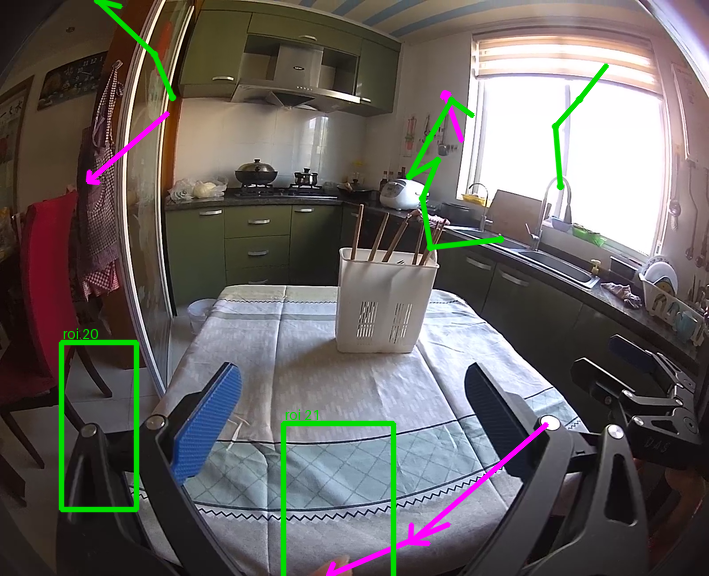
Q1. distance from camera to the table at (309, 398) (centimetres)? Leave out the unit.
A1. 33.5

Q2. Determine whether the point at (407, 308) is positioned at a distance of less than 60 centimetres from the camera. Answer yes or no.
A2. Yes

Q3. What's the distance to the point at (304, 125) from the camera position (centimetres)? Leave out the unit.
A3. 206.5

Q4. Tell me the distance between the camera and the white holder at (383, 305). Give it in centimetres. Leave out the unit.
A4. 40.3

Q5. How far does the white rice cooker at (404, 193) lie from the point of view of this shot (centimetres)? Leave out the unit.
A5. 168.0

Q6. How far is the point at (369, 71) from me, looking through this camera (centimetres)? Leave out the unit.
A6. 172.8

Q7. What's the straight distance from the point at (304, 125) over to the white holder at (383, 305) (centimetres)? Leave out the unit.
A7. 227.0

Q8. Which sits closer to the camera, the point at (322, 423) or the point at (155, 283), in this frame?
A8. point at (322, 423)

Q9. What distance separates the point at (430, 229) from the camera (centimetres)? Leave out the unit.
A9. 128.6

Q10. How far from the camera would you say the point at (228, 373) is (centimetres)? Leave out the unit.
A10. 10.1

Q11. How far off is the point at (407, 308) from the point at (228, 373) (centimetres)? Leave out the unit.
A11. 33.7

